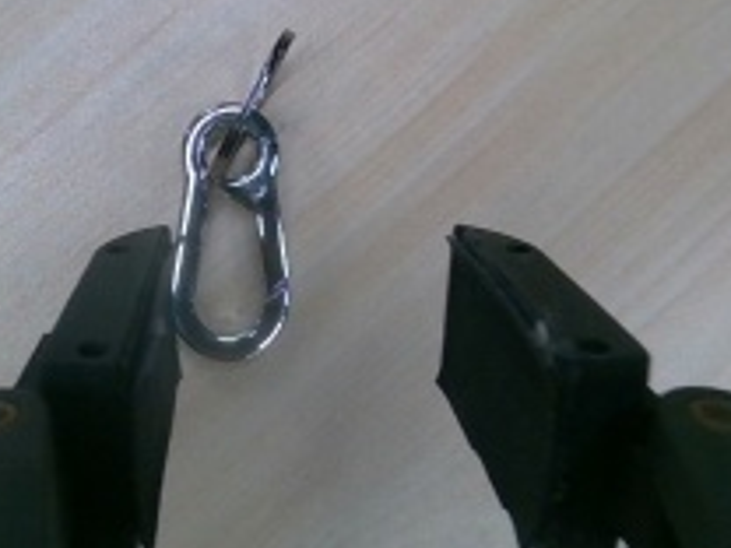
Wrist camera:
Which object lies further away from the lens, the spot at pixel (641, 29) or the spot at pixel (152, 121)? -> spot at pixel (641, 29)
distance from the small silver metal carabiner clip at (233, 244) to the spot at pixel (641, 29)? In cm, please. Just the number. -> 9.9
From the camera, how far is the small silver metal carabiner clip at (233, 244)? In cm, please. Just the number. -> 14.9
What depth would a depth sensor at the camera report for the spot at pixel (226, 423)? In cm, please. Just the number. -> 14.9
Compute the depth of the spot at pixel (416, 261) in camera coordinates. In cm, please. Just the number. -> 15.9
